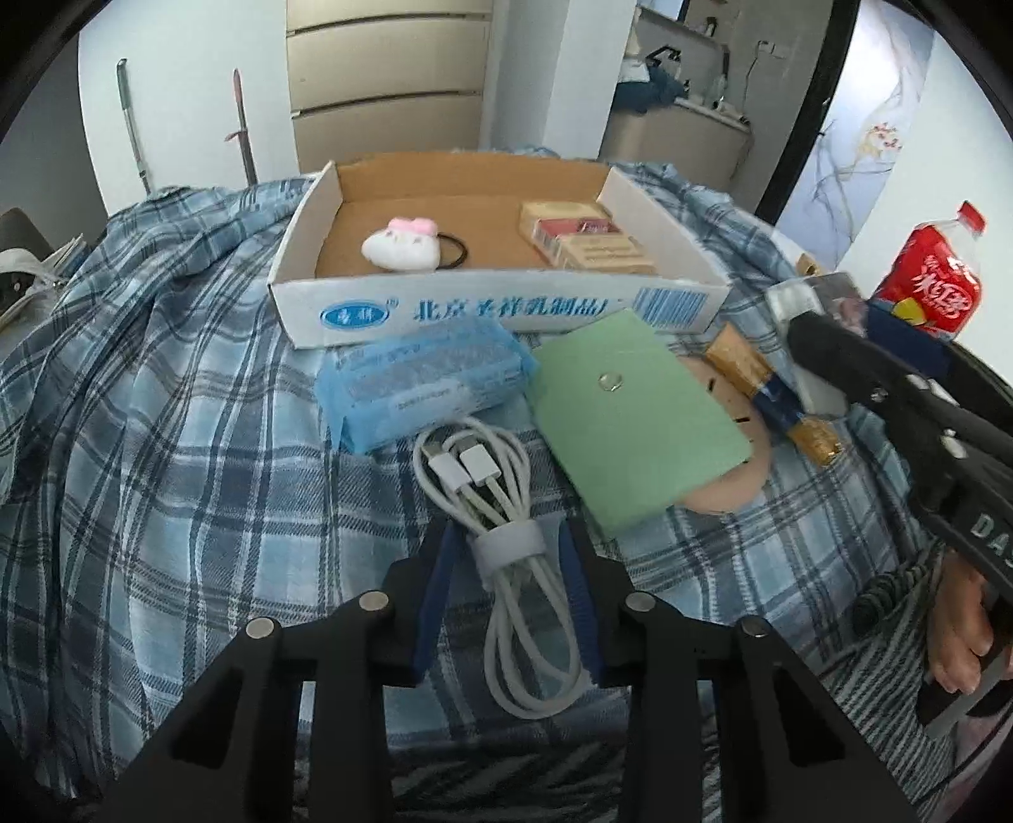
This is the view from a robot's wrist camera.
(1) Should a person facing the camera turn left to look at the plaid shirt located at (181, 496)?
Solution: no
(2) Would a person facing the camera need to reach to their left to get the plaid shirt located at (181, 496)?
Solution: no
